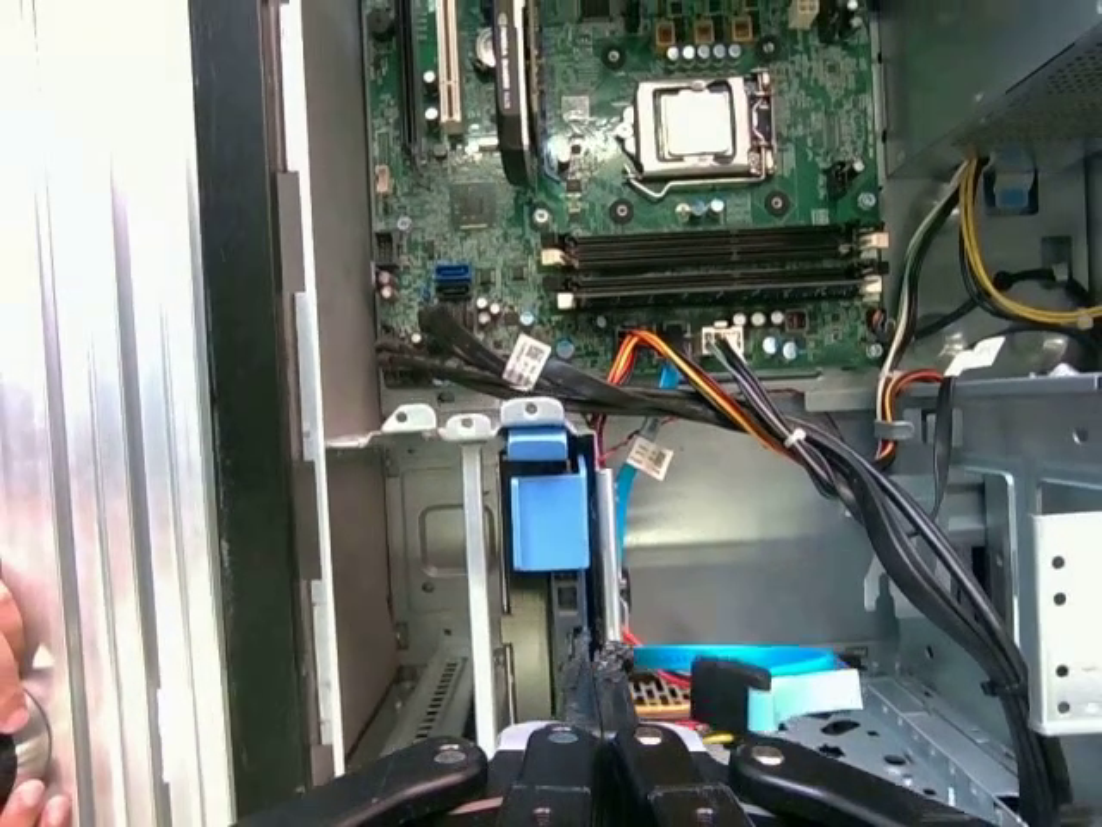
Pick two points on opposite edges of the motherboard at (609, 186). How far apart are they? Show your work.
True span ≈ 24.6 cm
Endpoints: (371, 186), (879, 186)
Span in the image = 879 - 371 = 508 px
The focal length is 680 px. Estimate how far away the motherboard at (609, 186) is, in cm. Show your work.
Distance from the camera = focal length * true span / span in the image = 680 * 24.6 / 508 = 32.9 cm
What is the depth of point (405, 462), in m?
0.34
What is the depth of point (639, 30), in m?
0.33
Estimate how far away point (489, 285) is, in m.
0.33
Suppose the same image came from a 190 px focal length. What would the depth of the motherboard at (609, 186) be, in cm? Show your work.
Distance from the camera = focal length * true span / span in the image = 190 * 24.6 / 508 = 9.2 cm
